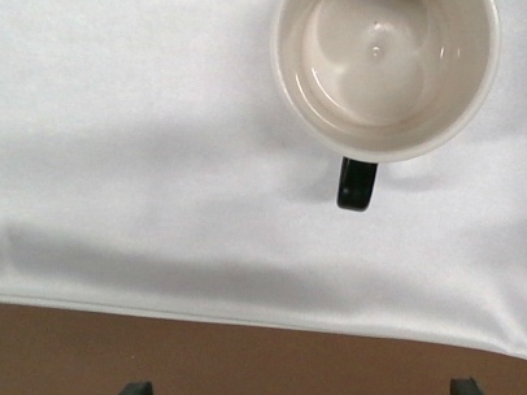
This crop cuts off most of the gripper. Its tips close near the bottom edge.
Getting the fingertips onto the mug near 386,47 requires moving 1.6 inches to the right, 5.3 inches up and 5.5 inches forward.
